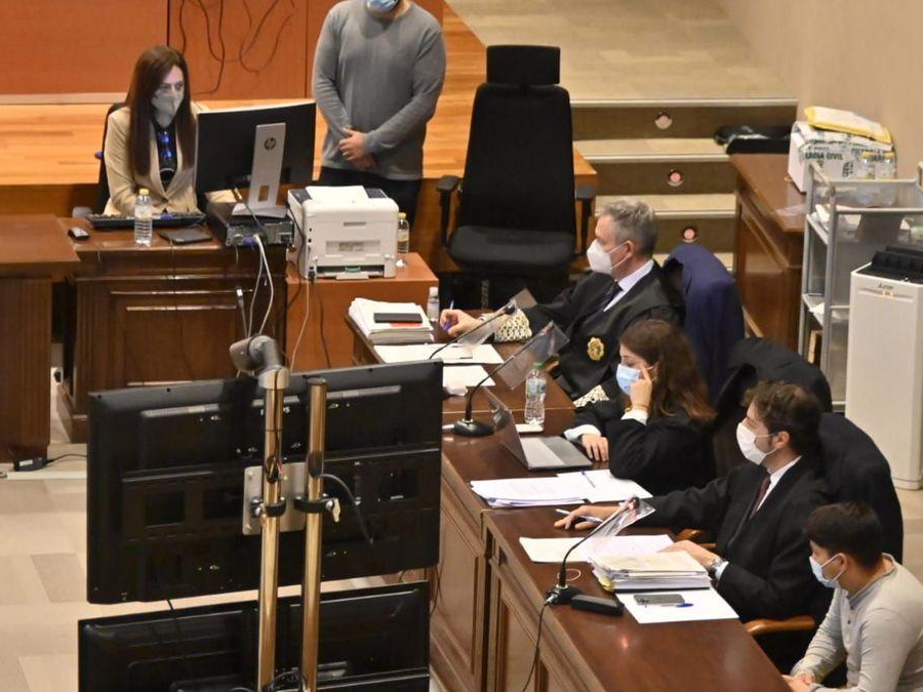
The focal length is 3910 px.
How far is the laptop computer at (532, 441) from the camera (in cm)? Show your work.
Edges: (486, 395), (592, 463)
Real size parallel to the image plane ≈ 37.7 cm
Size in pixels = √((592 - 486)² + (463 - 395)²) = 126 px
Depth = focal length × real size / size in pixels = 3910 × 37.7 / 126 = 1169.9 cm
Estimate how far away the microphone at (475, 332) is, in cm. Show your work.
Edges: (430, 359), (517, 303)
Real size parallel to the image plane ≈ 37.6 cm
Size in pixels = √((517 - 430)² + (359 - 303)²) = 103 px
Depth = focal length × real size / size in pixels = 3910 × 37.6 / 103 = 1427.3 cm
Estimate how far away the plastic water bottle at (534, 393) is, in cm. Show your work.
Edges: (537, 365), (533, 426)
Real size parallel to the image plane ≈ 19.3 cm
Size in pixels = √((537 - 533)² + (426 - 365)²) = 61 px
Depth = focal length × real size / size in pixels = 3910 × 19.3 / 61 = 1237.1 cm
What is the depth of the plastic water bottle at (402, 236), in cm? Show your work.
Edges: (401, 213), (400, 258)
Real size parallel to the image plane ≈ 19.2 cm
Size in pixels = √((401 - 400)² + (258 - 213)²) = 45 px
Depth = focal length × real size / size in pixels = 3910 × 19.2 / 45 = 1668.3 cm
